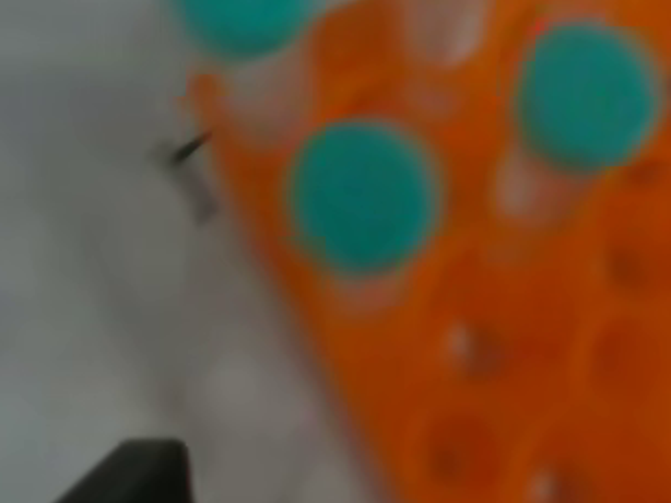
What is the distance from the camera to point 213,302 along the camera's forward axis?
0.916 feet

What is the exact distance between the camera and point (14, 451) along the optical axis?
0.871 feet

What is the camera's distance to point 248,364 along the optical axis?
275mm

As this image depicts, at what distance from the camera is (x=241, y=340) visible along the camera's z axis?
27.7cm

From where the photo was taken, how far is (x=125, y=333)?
0.276 meters

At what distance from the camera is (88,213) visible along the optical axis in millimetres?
285

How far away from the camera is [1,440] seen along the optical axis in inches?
10.46

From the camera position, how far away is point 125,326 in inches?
10.88

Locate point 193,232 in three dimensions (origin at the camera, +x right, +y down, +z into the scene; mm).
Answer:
(-30, -4, 283)

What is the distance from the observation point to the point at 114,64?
0.296 m
